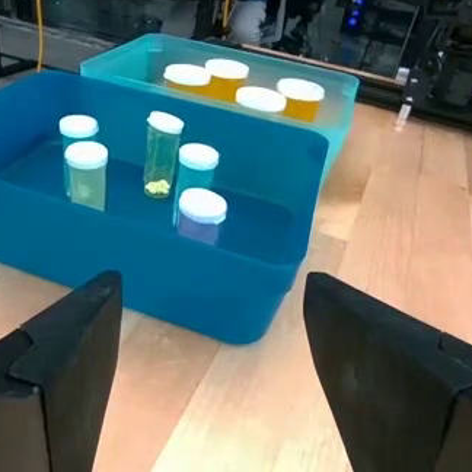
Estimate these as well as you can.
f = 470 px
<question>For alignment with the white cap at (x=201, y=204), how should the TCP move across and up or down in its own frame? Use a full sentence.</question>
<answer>Move the gripper 1 cm to the right and 3 cm down.</answer>
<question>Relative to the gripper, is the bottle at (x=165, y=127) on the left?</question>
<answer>yes</answer>
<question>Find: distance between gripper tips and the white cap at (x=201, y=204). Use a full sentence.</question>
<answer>The distance separating the white cap at (x=201, y=204) from the fingertips is 16 cm.</answer>
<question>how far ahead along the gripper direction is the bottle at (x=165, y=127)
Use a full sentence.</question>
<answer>The bottle at (x=165, y=127) lies ahead of the gripper tips, along the gripper axis, by 26 cm.</answer>
